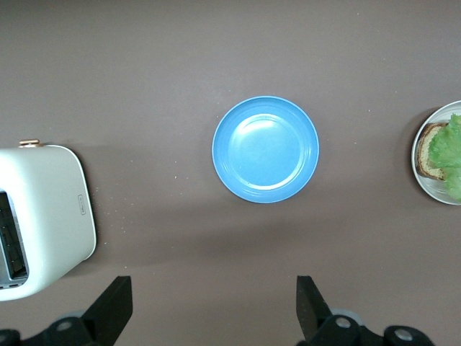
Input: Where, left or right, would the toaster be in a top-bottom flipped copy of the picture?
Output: Left
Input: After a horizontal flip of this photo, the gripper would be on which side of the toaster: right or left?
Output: Left
